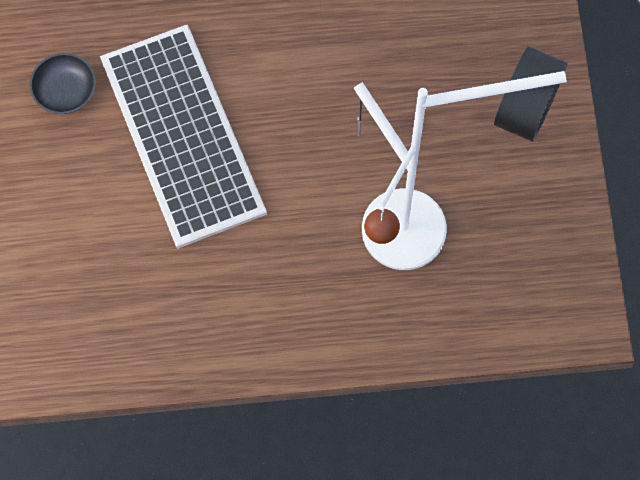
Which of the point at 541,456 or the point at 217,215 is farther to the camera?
the point at 541,456

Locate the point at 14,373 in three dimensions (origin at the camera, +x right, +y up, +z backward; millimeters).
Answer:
(-401, -175, -2353)

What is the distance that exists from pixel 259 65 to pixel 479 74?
307 mm

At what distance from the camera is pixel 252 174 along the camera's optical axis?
2443 mm

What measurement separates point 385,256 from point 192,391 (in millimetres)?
313

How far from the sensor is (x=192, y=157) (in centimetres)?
243.6

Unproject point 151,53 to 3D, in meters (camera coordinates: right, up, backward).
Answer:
(-0.234, 0.259, -2.483)

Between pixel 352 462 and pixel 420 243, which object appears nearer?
pixel 420 243

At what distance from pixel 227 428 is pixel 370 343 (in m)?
0.911

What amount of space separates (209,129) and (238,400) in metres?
0.377

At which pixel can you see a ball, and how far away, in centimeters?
(382, 227), 210.7 centimeters

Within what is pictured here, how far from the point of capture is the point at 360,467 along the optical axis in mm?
3201

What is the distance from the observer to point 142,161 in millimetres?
2436

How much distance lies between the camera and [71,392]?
92.30 inches

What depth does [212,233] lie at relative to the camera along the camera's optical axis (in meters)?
2.406

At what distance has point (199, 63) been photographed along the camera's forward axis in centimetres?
248.2

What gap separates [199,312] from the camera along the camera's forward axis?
2380 millimetres

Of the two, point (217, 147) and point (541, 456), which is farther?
point (541, 456)
